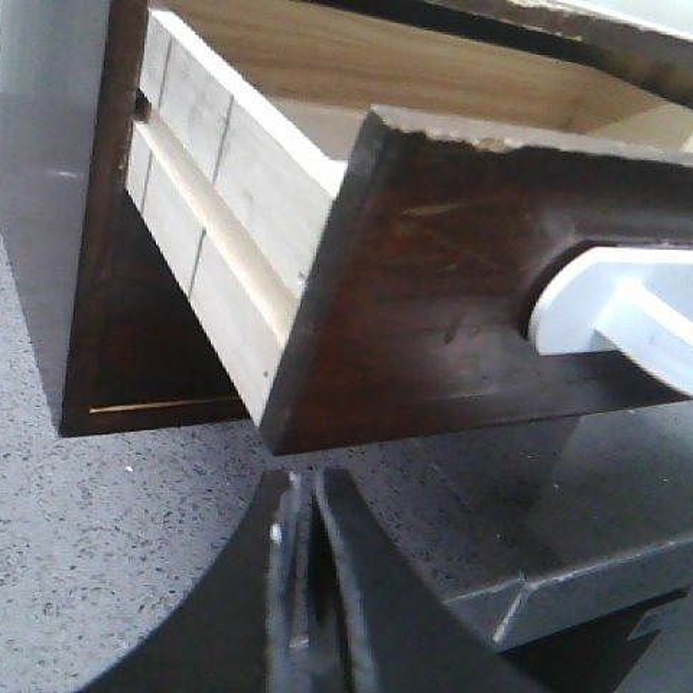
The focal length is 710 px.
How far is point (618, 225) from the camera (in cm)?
16.2
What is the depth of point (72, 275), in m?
0.271
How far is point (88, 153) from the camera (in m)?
0.246
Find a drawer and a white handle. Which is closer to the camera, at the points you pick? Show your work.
Drawer: pixel (361, 251), depth ≈ 13.2 cm
White handle: pixel (657, 303), depth ≈ 16.4 cm
Depths: 13.2 < 16.4
Closer to the camera: drawer
